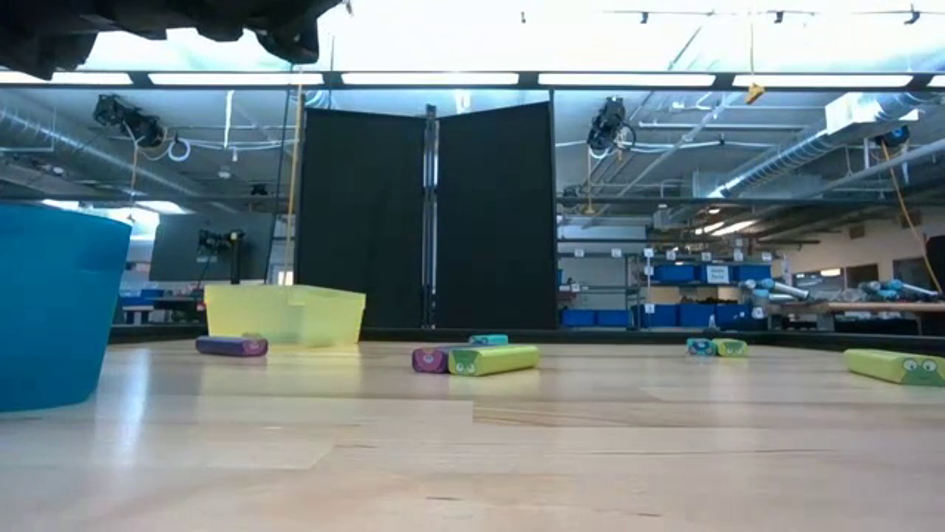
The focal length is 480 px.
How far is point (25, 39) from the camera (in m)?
0.264
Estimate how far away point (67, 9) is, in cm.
24.1
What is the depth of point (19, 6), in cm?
24.2
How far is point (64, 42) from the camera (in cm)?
29.7
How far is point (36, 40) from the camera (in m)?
0.269
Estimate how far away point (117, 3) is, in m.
0.237
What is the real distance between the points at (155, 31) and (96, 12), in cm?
3.8
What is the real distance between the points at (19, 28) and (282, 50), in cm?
13.1
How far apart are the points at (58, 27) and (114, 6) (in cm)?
4.5
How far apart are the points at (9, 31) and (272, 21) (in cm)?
13.8
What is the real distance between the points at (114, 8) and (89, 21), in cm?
2.2
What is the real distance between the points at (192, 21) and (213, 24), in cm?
1.1
